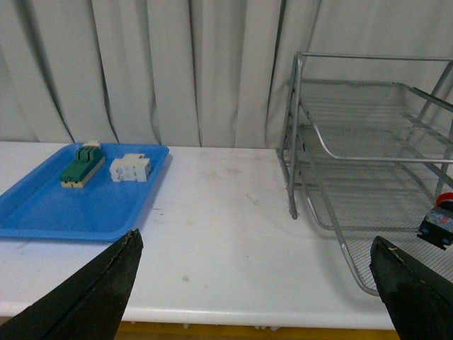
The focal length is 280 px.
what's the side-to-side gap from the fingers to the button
23.8 centimeters right, approximately.

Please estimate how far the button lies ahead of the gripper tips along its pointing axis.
17.3 centimeters along the approach axis.

